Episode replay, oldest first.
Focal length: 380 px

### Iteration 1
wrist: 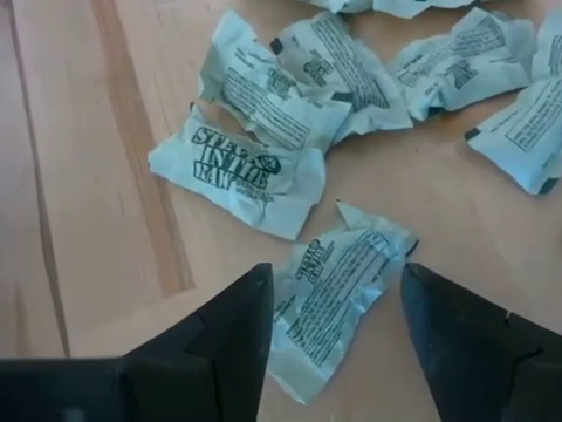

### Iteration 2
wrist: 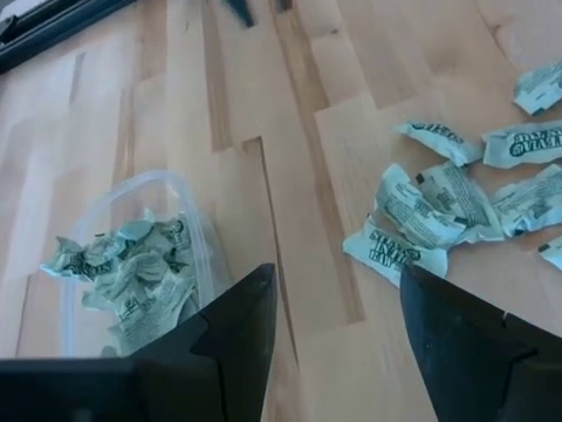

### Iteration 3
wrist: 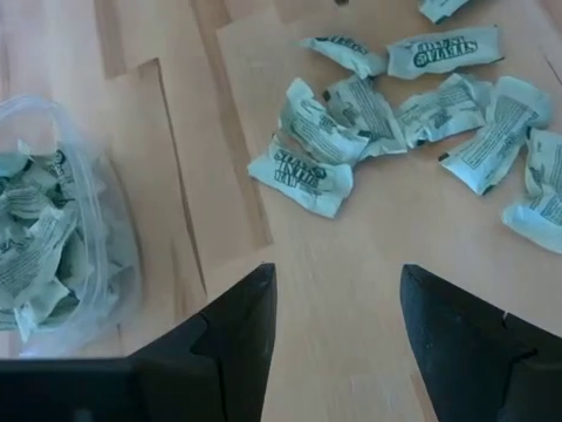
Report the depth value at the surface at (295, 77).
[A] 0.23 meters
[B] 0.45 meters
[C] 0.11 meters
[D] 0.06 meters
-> A
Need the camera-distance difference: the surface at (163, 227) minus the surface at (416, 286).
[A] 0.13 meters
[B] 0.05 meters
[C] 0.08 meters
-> A
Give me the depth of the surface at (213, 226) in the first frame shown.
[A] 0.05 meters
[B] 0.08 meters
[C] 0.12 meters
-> C
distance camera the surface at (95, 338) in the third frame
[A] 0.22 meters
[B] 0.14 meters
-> A
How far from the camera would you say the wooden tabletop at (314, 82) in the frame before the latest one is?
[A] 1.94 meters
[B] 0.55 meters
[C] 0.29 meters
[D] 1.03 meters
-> C
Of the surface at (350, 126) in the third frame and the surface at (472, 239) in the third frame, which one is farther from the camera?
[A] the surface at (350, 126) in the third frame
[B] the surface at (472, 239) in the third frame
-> A
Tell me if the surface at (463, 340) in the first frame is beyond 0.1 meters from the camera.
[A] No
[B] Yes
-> A
